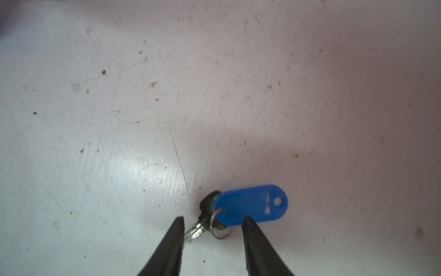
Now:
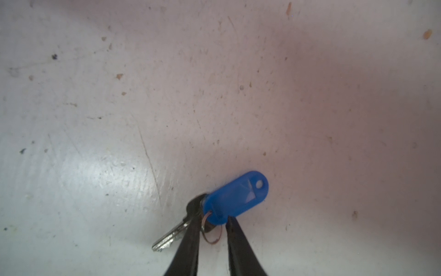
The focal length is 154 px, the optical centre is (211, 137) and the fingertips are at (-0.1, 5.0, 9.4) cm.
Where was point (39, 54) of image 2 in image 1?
[93, 71]
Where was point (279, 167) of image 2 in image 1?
[314, 170]
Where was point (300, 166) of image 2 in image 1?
[340, 171]
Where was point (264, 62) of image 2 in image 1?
[295, 57]
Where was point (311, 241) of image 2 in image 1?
[356, 257]
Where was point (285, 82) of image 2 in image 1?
[320, 77]
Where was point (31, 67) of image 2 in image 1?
[88, 82]
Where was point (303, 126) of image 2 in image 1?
[344, 125]
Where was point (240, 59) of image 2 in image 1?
[267, 57]
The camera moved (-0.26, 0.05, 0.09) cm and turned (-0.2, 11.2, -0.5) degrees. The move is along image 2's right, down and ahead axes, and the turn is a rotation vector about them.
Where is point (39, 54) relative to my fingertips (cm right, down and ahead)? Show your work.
Same point in image 1: (93, 71)
Lens distortion: small
With the camera's turn undone = (93, 71) rotated by (0.2, -11.2, 0.5) degrees = (36, 56)
Parallax in x = 36 - 39 = -3 px, too small to triangulate
Depth ≈ 8.5 cm
Right of the camera ≈ -9.6 cm
Down from the camera ≈ -4.3 cm
Offset = (right, down, depth) - fingertips = (-9.6, -4.3, 8.5) - (-0.1, 5.0, 9.4) = (-9.5, -9.3, -0.9) cm
Is that point where the fingertips would close? no
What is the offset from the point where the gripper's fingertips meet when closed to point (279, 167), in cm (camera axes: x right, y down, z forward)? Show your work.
Same point in image 1: (314, 170)
Lens distortion: small
With the camera's turn undone = (314, 170) rotated by (0.2, -11.2, 0.5) degrees = (275, 167)
Parallax in x = 275 - 279 = -4 px, too small to triangulate
Depth ≈ 11.1 cm
Right of the camera ≈ 4.9 cm
Down from the camera ≈ 2.0 cm
Offset = (right, down, depth) - fingertips = (4.9, 2.0, 11.1) - (-0.1, 5.0, 9.4) = (5.0, -3.0, 1.7) cm
Is that point where the fingertips would close? no
